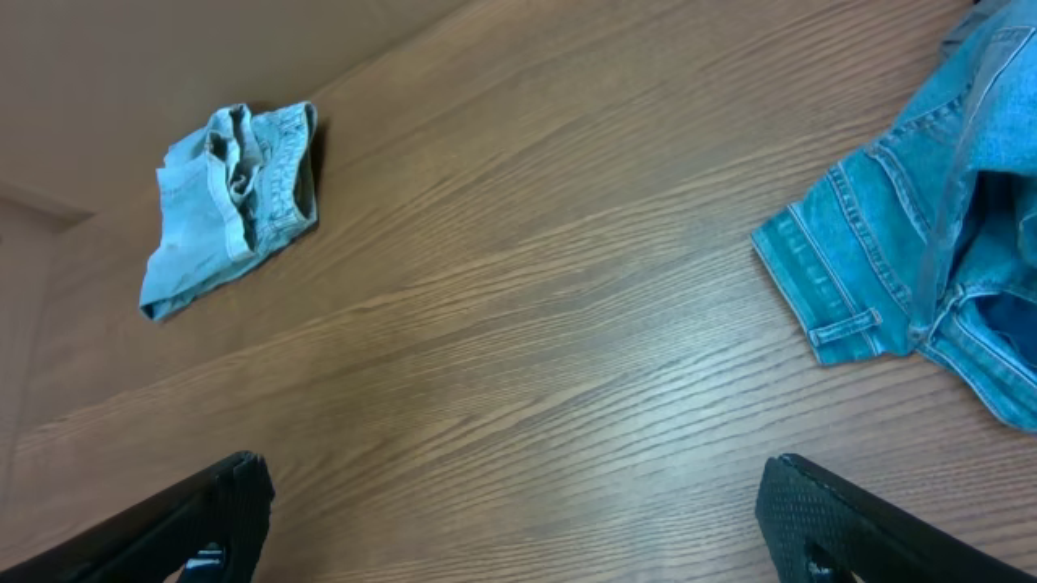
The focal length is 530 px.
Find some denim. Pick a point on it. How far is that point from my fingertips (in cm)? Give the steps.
Where the fingertips would meet: at (512, 482), depth: about 9.5 cm
Denim: at (235, 177), depth: about 70.0 cm
Ahead = object depth - fingertip depth = 70.0 - 9.5 = 60.5 cm
Right of the fingertips: about -37.2 cm
Down from the fingertips: about -18.5 cm
Straight-line distance = sqrt(ahead^2 + right^2 + down^2) = sqrt(60.5^2 + (-37.2)^2 + (-18.5)^2) = 73.4 cm
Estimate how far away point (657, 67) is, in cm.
55.4
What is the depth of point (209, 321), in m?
0.731
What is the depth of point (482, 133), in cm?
62.6
